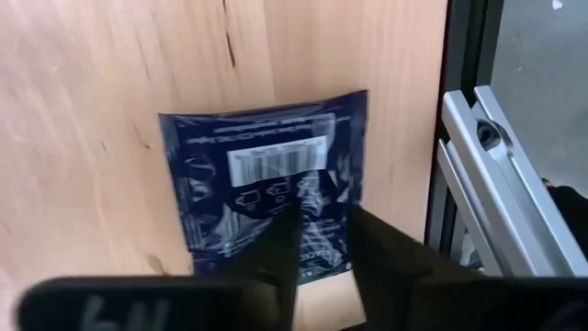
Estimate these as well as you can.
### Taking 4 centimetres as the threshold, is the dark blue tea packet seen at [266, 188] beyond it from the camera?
Yes.

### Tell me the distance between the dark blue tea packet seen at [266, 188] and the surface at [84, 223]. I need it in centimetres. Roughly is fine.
Around 5 centimetres, point to point.

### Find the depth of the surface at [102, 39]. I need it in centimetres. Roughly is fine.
Somewhere near 7 centimetres.

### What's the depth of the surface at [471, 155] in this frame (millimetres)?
Approximately 97 millimetres.

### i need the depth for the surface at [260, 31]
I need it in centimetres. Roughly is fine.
8 centimetres from the camera.

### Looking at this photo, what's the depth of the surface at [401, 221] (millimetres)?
It's roughly 116 millimetres from the lens.

